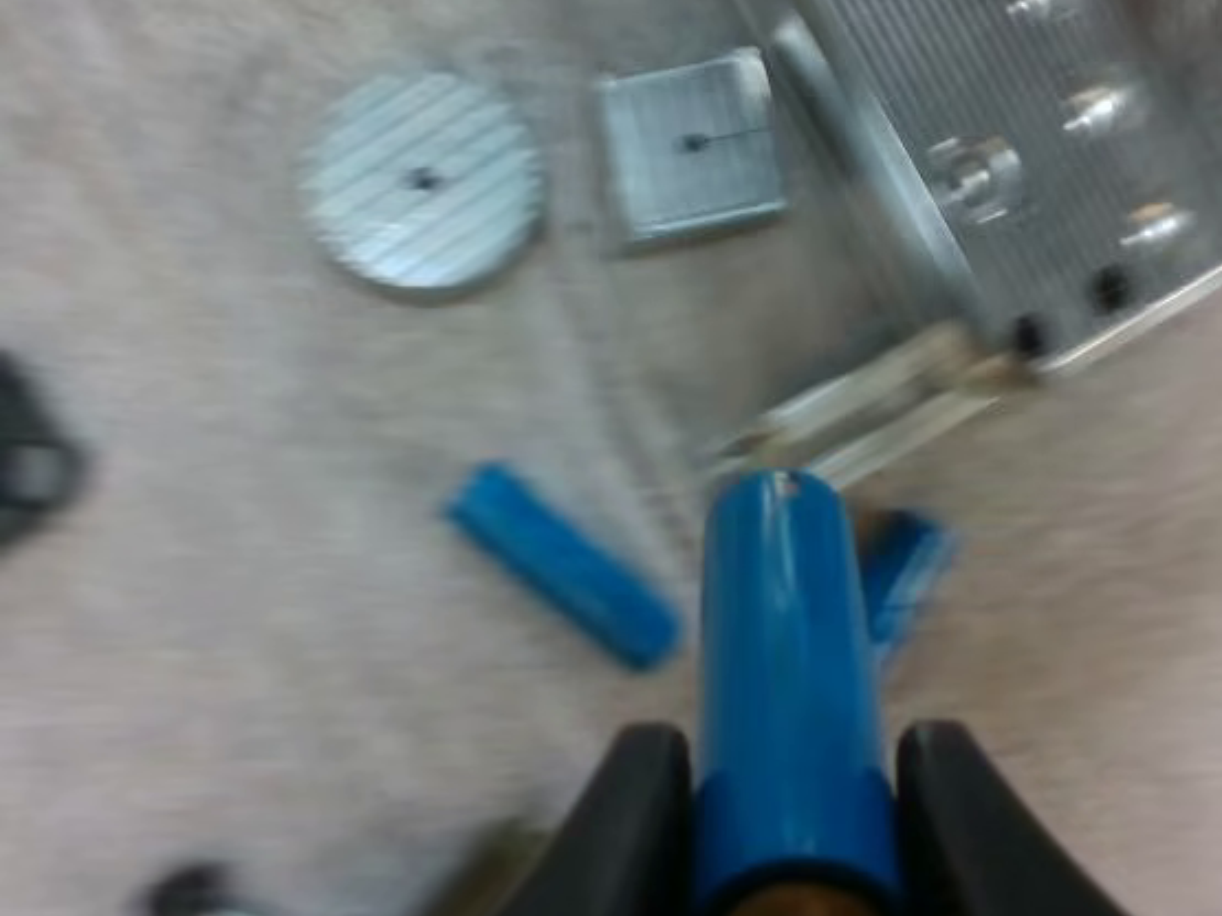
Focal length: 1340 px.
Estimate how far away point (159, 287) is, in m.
0.318
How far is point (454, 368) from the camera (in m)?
0.330
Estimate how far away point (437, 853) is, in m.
0.323
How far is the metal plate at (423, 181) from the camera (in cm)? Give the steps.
Physical span ≈ 5.0 cm
Edges: (326, 132), (531, 235)
Apparent span = √((531 - 326)² + (235 - 132)²) = 229 px
Distance from the camera = focal length · physical span / apparent span = 1340 · 5.0 / 229 = 29.3 cm
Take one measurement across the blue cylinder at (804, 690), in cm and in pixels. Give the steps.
Physical span ≈ 1.5 cm
Edges: (704, 697), (875, 686)
Apparent span = √((875 - 704)² + (697 - 686)²) = 171 px
